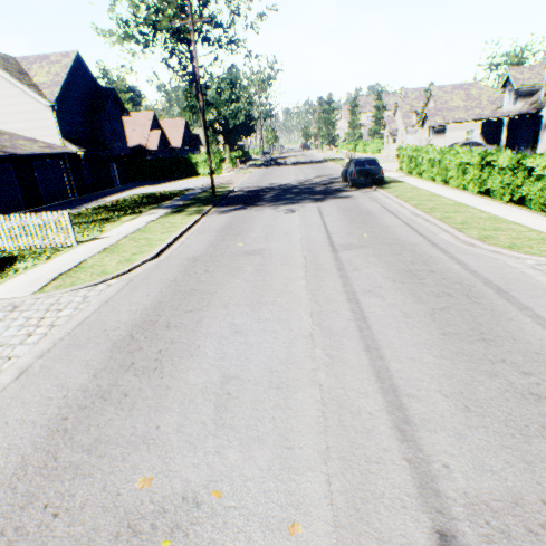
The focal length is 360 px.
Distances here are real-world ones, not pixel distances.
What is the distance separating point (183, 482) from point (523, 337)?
194 inches

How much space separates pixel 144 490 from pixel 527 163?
14.1m

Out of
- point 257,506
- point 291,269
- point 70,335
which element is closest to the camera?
point 257,506

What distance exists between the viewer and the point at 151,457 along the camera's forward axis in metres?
3.64

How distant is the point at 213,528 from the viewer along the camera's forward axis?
290 centimetres

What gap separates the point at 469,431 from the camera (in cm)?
365

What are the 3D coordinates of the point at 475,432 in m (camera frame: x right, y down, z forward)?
(2.06, 1.63, 3.63)

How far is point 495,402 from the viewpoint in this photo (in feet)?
13.1

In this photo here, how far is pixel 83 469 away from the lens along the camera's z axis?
3555 millimetres

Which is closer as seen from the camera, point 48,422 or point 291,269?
point 48,422

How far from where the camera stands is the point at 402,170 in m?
26.9

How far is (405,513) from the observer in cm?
291

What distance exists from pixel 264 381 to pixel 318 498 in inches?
69.4

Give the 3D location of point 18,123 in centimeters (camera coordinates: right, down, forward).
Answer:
(-1953, -1145, 2754)

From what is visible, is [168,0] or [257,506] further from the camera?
[168,0]

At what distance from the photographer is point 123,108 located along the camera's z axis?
117ft

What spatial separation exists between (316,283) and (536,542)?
18.2ft

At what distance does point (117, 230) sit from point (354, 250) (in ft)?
32.3

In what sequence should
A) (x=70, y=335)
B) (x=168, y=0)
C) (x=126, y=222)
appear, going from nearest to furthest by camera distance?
(x=70, y=335) → (x=126, y=222) → (x=168, y=0)

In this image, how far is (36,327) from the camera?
668 centimetres

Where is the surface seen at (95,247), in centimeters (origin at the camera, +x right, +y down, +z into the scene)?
(-603, -86, 1212)

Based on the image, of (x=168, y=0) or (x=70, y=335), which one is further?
(x=168, y=0)

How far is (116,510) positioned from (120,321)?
13.4 ft
